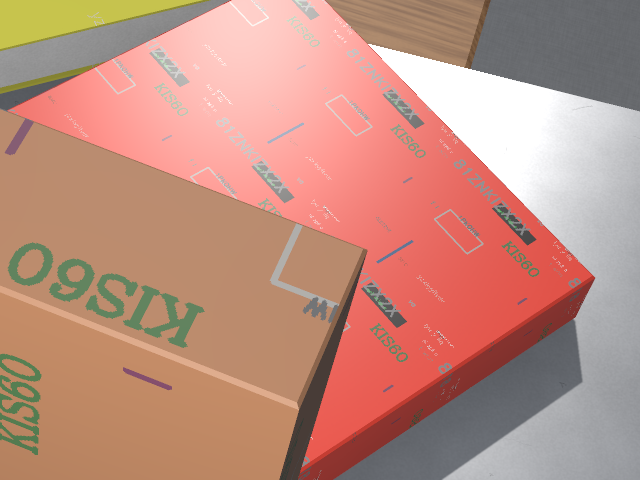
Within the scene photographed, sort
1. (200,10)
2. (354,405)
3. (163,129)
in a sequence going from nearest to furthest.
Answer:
(354,405)
(163,129)
(200,10)

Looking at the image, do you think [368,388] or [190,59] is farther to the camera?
[190,59]

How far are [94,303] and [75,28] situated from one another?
0.241 meters

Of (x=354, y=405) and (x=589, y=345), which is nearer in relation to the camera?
(x=354, y=405)

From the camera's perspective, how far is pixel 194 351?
30.7cm

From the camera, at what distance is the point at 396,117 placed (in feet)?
1.746

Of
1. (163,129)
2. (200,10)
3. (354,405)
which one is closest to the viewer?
(354,405)

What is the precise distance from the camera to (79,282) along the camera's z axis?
0.312m

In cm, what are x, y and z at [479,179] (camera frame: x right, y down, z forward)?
(4.7, -1.8, 52.4)

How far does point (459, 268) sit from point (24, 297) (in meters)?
0.216

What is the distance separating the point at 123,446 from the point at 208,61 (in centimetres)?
21.7

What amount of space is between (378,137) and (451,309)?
6.2 centimetres

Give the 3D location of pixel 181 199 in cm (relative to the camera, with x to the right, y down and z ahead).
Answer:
(-2.5, -0.7, 32.5)

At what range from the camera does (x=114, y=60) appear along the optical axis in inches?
20.81

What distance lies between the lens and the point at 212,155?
1.686ft

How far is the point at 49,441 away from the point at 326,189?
0.602 feet

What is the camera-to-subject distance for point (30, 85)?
21.54 inches

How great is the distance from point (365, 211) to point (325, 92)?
45 mm

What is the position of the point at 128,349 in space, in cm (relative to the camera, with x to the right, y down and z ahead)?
(-3.3, 1.9, 30.9)

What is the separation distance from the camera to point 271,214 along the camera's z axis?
0.326m

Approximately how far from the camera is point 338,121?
528 mm

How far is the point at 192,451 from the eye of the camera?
329 mm

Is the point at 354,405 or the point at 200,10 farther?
the point at 200,10
